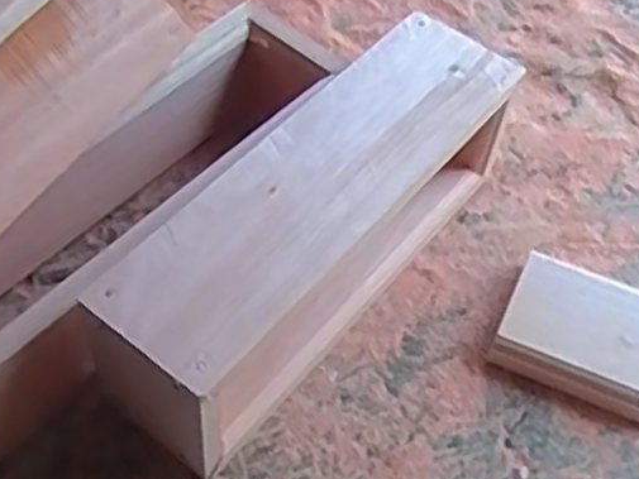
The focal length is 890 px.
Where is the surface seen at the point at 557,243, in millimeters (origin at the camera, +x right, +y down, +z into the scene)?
(213, 3, 806)

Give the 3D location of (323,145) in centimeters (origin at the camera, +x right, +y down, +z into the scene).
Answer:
(0.3, -7.1, 67.4)

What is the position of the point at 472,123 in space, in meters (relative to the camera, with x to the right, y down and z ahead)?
(0.120, -0.091, 0.701)

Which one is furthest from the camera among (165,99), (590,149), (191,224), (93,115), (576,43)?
(576,43)

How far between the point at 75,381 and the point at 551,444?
36.8cm

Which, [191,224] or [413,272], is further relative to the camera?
[413,272]

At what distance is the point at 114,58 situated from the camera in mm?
692

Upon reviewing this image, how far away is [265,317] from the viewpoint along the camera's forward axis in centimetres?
58.2

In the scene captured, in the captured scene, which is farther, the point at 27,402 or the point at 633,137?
the point at 633,137

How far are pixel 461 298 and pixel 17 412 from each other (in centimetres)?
37.1

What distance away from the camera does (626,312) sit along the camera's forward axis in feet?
2.374

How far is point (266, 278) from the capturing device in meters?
0.597

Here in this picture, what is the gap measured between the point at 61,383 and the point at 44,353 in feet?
0.160

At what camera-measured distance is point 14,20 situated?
1.986 feet

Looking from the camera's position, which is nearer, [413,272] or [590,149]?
[413,272]

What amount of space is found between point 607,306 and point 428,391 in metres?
0.161

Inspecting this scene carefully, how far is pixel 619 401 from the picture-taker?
2.268ft

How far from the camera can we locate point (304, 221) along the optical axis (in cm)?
62.9

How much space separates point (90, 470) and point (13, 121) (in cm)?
26.6

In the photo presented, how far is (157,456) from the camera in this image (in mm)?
662

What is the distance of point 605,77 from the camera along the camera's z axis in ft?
3.103

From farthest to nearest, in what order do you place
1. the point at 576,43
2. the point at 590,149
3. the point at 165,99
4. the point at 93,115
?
the point at 576,43 → the point at 590,149 → the point at 165,99 → the point at 93,115

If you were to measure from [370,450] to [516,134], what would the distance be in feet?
1.220
